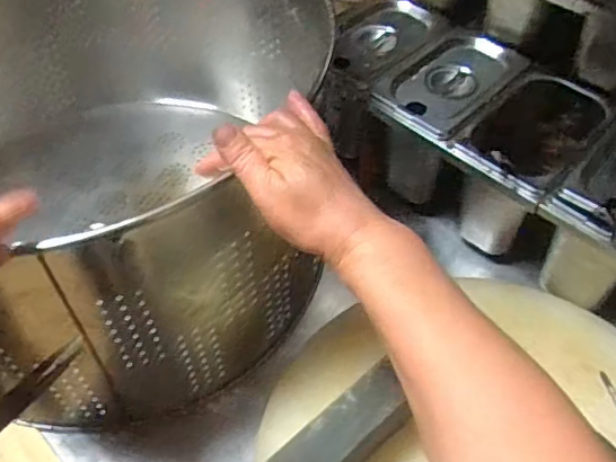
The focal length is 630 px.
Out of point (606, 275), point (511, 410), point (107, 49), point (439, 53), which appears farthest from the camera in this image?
point (107, 49)

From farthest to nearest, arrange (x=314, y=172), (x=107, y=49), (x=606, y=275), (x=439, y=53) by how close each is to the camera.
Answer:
(x=107, y=49)
(x=439, y=53)
(x=606, y=275)
(x=314, y=172)

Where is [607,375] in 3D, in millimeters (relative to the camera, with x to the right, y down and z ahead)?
(283, 137, 593)

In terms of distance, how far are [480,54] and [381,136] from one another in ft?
0.47

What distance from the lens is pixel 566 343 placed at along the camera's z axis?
24.29 inches

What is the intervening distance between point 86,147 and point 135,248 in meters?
0.43

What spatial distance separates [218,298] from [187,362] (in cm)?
8.6

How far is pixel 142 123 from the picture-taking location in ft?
2.99

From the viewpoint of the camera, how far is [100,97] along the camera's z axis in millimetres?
884

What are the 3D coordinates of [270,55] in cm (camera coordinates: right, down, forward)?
(-4.5, -21.1, 75.5)

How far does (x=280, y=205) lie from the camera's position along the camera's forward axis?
14.71 inches

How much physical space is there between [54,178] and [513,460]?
0.70 metres

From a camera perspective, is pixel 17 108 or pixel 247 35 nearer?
pixel 247 35

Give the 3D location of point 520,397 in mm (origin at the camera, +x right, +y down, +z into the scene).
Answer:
(98, 77, 290)

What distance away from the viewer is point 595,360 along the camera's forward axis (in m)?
0.60

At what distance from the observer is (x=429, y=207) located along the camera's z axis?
75.3cm

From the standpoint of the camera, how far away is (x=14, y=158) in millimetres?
894

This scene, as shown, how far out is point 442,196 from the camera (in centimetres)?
73.4

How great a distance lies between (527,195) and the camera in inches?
23.13

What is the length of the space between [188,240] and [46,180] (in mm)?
378

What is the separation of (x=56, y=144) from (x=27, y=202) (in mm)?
560

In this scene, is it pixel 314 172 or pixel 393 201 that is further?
pixel 393 201

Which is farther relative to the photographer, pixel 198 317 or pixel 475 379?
pixel 198 317
